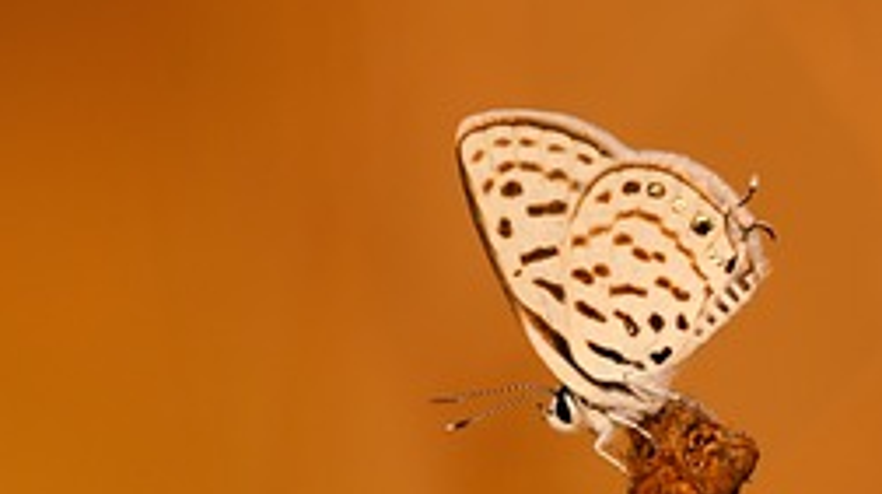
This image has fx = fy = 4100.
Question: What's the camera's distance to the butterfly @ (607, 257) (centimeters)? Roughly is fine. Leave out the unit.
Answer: 19

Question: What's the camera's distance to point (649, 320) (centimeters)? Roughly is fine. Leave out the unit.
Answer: 19

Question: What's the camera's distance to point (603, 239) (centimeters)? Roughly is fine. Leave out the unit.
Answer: 19

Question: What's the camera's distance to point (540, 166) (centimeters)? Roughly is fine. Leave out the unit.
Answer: 20

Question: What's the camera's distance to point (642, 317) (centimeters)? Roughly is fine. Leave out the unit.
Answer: 19

